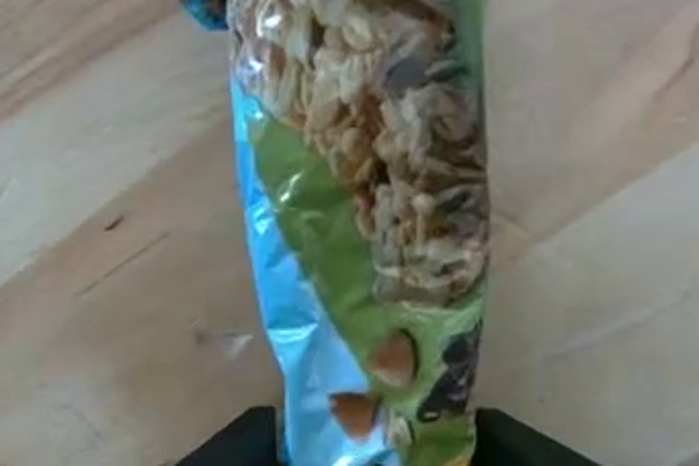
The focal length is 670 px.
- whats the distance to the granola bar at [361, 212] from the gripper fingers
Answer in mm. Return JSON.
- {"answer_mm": 43}
